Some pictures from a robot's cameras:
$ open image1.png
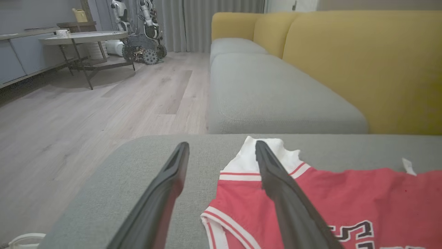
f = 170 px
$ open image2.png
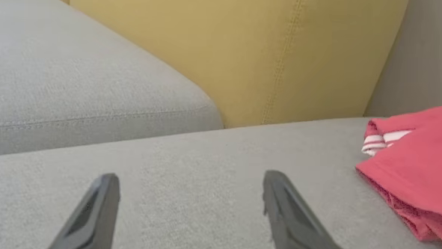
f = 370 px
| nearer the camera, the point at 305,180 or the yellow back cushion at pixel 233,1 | the point at 305,180 |
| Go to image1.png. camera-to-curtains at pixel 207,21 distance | 3.03 m |
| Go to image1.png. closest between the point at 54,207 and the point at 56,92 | the point at 54,207 |
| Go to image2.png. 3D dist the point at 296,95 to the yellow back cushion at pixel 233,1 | 0.20 m |
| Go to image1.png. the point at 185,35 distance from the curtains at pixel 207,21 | 0.47 m |
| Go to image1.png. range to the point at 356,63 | 0.69 m |
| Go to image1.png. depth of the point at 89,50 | 2.46 m |
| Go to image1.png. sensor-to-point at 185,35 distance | 3.13 m |
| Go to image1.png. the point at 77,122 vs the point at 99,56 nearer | the point at 77,122 |
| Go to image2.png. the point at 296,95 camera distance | 0.65 m |
